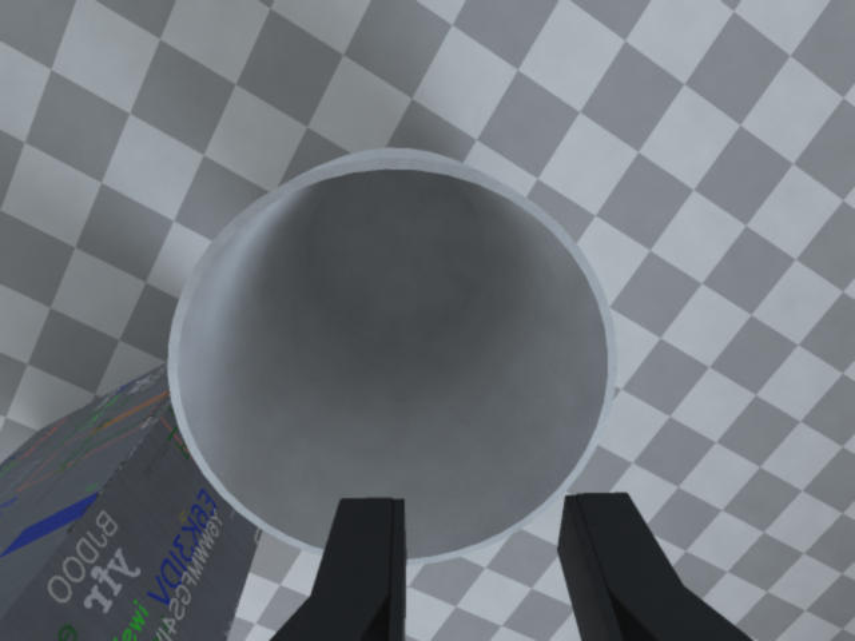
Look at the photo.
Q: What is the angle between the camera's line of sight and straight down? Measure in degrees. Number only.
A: 20
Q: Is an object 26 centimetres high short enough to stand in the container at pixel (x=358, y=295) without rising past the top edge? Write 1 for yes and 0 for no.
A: 0
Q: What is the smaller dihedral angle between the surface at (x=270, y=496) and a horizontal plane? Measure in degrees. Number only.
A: 90
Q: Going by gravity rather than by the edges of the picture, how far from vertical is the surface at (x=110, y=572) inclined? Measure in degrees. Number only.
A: 0
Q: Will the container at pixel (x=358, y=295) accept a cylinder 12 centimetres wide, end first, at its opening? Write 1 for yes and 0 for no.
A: 0
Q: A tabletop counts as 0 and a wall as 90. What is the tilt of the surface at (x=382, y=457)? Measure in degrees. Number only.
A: 89
